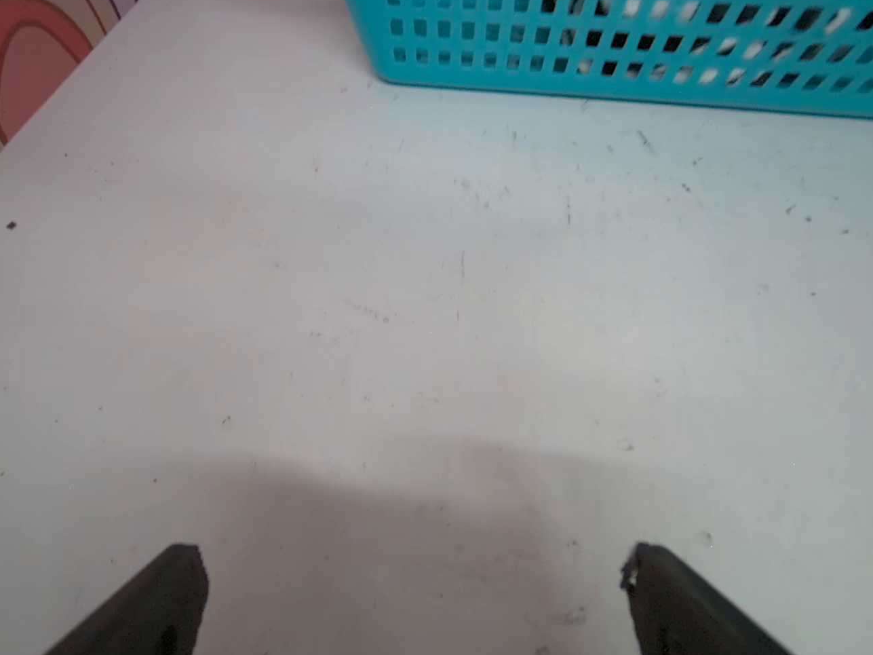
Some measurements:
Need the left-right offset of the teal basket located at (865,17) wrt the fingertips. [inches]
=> 6.8 inches right
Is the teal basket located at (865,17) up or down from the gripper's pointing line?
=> up
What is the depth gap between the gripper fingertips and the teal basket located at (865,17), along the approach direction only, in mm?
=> 139 millimeters
